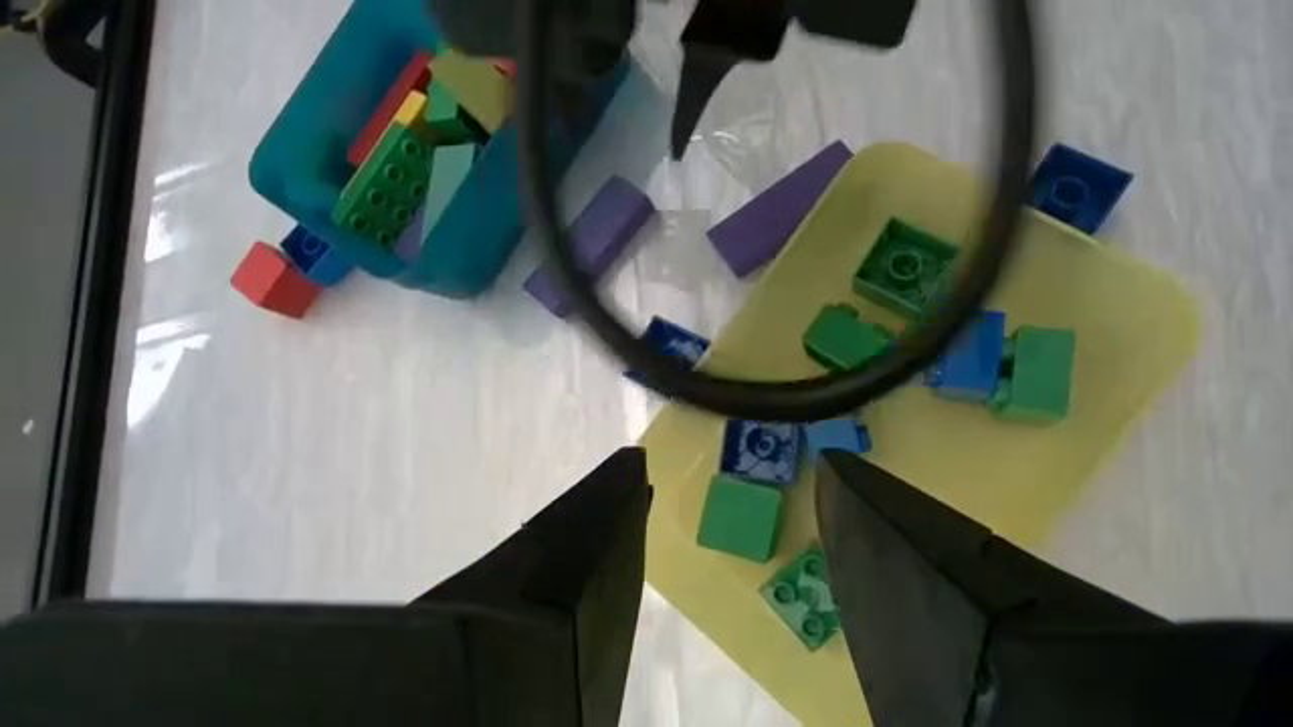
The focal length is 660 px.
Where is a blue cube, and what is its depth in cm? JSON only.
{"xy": [760, 443], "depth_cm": 27.8}
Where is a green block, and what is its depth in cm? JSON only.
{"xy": [742, 503], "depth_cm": 26.4}
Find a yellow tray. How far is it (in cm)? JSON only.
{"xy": [1007, 471], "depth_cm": 26.8}
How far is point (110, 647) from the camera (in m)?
0.036
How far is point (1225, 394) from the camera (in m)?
0.254
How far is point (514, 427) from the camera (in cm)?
33.8
